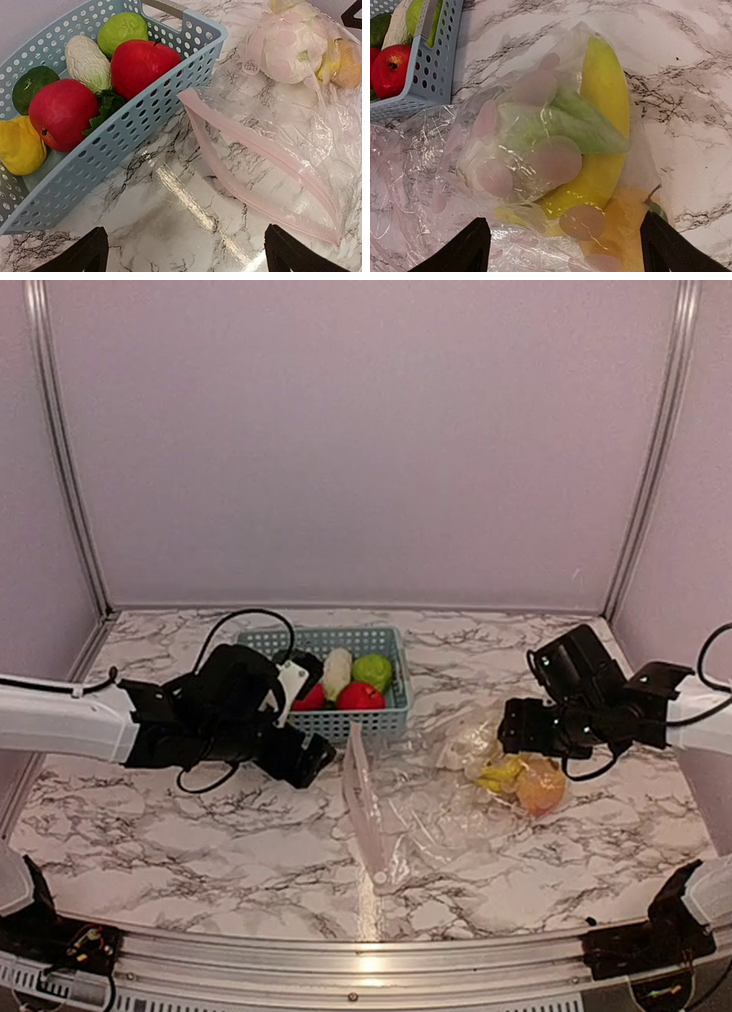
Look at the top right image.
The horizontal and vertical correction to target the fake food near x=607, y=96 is 2.8 centimeters right and 3.9 centimeters up.
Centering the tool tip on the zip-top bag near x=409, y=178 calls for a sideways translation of 21.3 centimeters left.
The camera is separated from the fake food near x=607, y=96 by 13.9 centimeters.
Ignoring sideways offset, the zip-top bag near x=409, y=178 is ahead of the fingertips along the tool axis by 11.9 centimeters.
